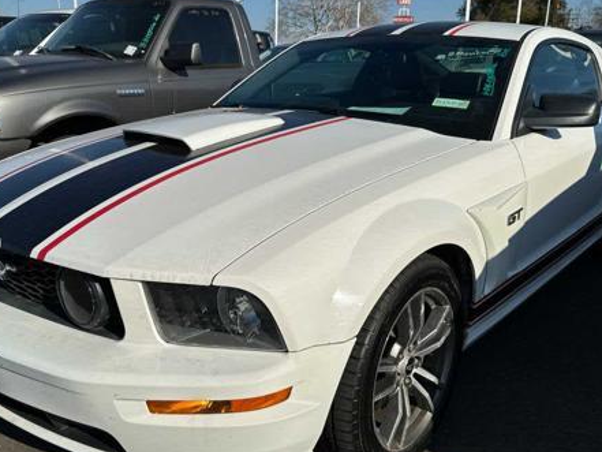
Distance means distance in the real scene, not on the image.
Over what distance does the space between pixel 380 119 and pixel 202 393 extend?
168 cm

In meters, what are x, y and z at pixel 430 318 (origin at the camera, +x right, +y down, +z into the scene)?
(0.47, 0.33, 2.35)

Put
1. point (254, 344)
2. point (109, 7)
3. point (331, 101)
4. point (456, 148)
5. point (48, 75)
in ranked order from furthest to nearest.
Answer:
point (109, 7)
point (48, 75)
point (331, 101)
point (456, 148)
point (254, 344)

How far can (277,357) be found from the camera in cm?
172

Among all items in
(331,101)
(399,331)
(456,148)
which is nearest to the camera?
(399,331)

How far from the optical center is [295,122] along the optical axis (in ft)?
9.44

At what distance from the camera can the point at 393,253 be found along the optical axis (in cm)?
195

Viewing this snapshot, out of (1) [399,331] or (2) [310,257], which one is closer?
(2) [310,257]

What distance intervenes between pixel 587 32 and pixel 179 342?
9408 millimetres

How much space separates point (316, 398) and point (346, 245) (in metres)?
0.44

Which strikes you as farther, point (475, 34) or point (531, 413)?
point (475, 34)

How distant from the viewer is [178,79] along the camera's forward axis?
529 cm

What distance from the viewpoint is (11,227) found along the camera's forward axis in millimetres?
2054

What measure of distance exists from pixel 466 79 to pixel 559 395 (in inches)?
57.4

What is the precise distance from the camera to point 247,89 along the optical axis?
11.9ft

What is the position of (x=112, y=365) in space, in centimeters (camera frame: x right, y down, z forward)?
(-50, 37, 172)

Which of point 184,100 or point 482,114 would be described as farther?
point 184,100

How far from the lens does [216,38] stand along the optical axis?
18.8 ft

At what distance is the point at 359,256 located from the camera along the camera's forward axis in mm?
1887

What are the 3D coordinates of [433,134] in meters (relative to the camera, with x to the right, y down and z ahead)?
(0.55, -0.38, 2.73)

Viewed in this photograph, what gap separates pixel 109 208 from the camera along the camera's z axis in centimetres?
204

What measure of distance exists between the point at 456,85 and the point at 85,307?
6.36 feet

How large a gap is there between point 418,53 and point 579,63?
1190 millimetres
